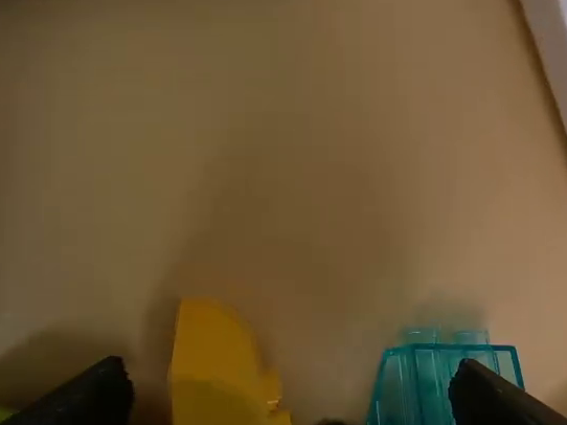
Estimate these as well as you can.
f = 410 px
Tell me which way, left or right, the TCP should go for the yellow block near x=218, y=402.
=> left
